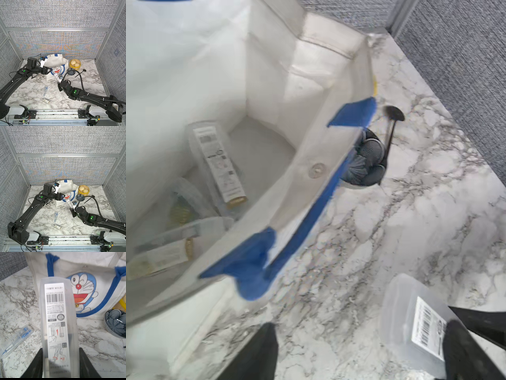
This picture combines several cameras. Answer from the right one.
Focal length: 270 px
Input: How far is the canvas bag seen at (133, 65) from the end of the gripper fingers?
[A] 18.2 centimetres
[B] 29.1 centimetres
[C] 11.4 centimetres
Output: B
